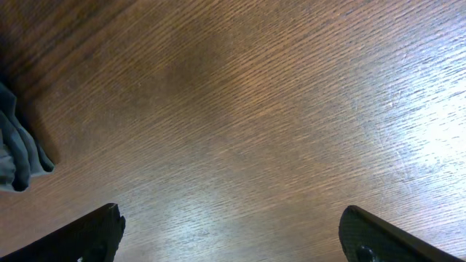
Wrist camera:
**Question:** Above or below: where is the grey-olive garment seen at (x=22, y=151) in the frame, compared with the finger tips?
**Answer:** Above

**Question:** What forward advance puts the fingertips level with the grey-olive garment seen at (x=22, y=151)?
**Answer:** 0.12 metres

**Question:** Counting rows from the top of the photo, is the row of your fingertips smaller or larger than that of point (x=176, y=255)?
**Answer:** Smaller

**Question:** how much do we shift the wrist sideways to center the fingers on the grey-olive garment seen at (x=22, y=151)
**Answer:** Left: 0.20 metres

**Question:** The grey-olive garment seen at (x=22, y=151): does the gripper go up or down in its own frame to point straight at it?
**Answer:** Down

